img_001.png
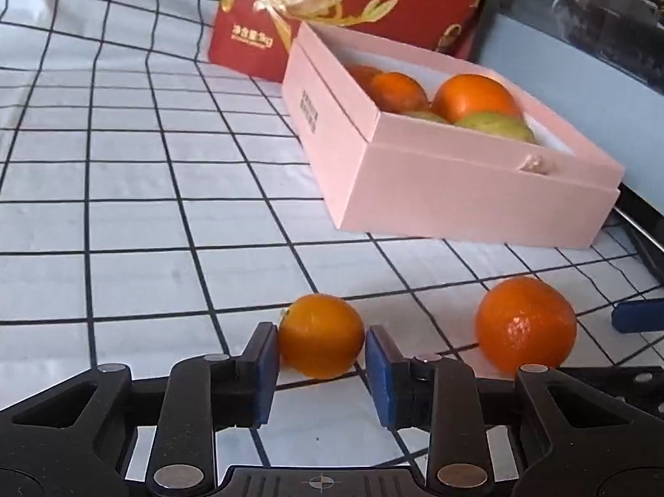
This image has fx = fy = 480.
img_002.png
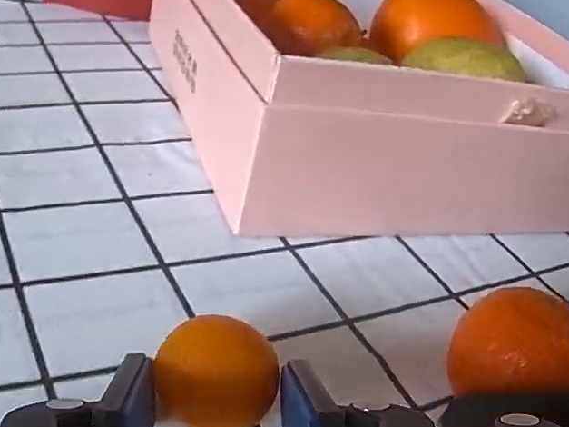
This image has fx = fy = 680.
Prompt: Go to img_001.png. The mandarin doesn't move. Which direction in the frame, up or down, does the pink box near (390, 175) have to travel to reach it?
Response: Down.

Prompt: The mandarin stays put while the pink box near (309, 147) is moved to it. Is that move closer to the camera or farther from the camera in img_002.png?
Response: Closer.

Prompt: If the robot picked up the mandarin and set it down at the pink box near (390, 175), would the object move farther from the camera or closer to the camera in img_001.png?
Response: Farther.

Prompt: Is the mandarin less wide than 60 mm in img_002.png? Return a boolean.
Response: True

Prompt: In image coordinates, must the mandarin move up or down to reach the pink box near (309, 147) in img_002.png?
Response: Up.

